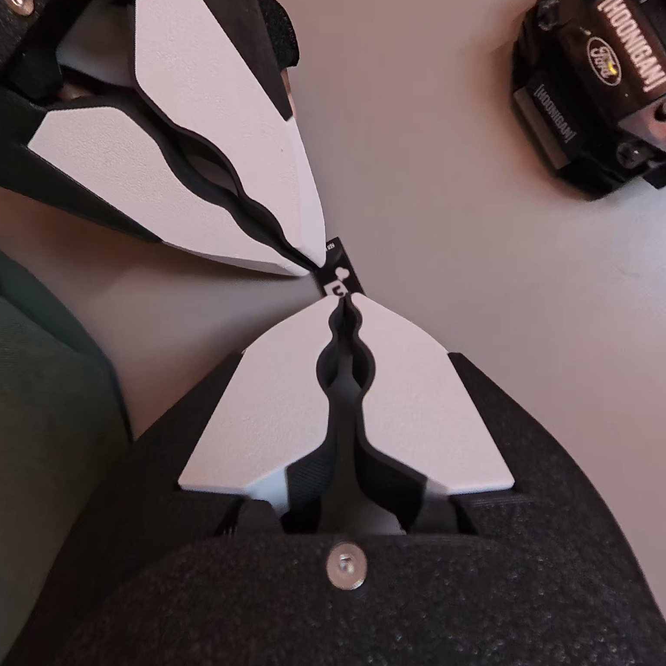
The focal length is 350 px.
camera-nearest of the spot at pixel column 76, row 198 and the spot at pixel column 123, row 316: spot at pixel column 76, row 198
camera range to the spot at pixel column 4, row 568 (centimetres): 14
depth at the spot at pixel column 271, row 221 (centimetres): 13
